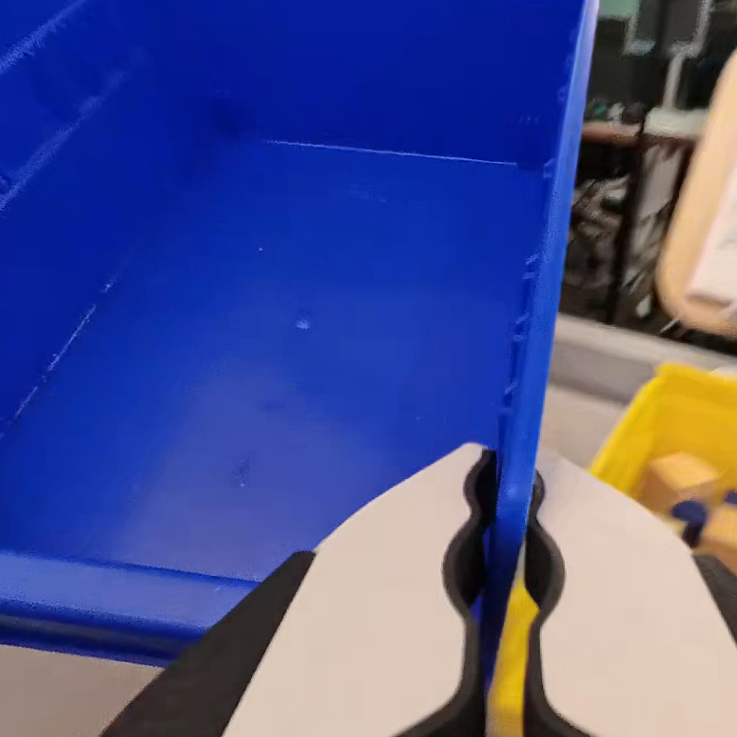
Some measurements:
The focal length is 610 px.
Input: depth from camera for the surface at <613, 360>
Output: Around 66.3 cm
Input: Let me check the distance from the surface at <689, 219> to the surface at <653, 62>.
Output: Around 239.5 cm
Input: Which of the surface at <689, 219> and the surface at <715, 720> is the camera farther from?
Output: The surface at <689, 219>
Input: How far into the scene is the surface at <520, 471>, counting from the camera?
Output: Around 10.7 cm
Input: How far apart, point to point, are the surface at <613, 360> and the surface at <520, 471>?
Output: Around 61.3 cm
